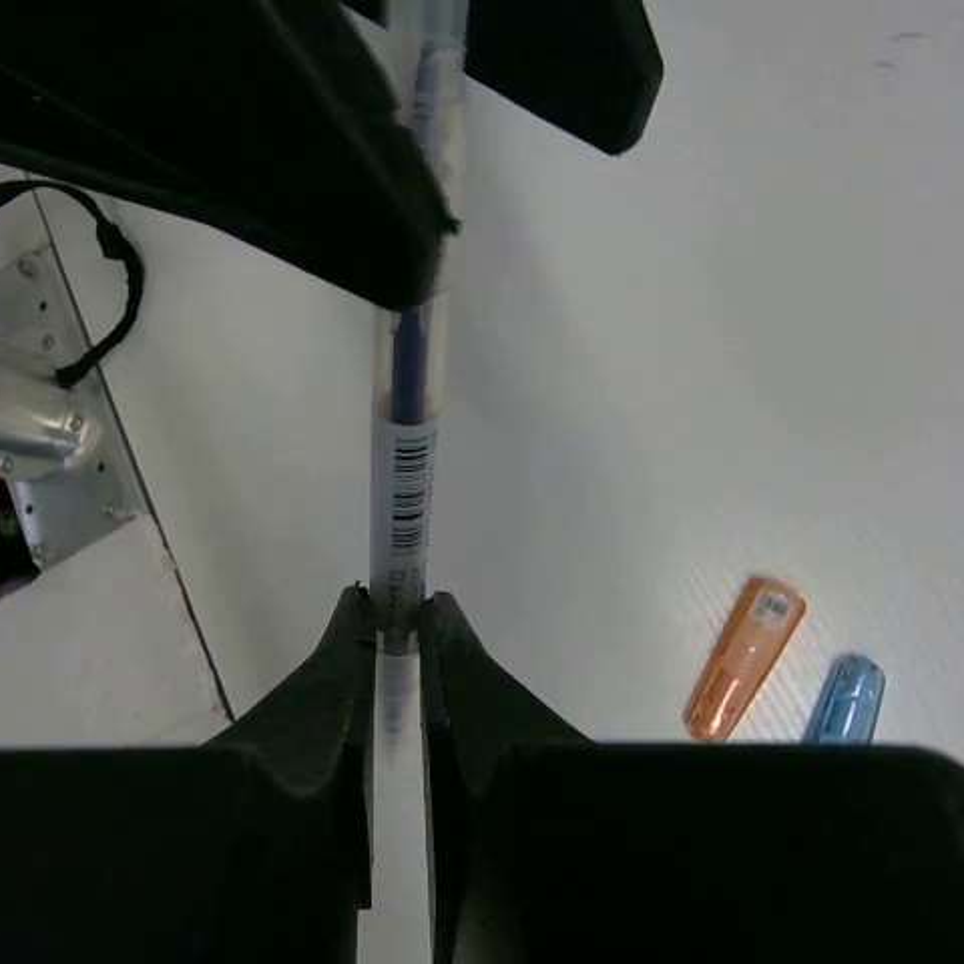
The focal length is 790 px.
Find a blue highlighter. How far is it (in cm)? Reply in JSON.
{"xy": [846, 713], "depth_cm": 35.8}
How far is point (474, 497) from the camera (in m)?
0.429
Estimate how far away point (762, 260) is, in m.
0.396
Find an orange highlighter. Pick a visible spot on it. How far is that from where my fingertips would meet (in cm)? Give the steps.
Where the fingertips would meet: at (401, 607), depth: about 14.9 cm
Orange highlighter: at (766, 617), depth: about 37.1 cm
Ahead = object depth - fingertip depth = 37.1 - 14.9 = 22.2 cm
Right of the fingertips: about 16.8 cm
Down from the fingertips: about 3.8 cm
Straight-line distance = sqrt(ahead^2 + right^2 + down^2) = sqrt(22.2^2 + 16.8^2 + 3.8^2) = 28.1 cm
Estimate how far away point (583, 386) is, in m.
0.417
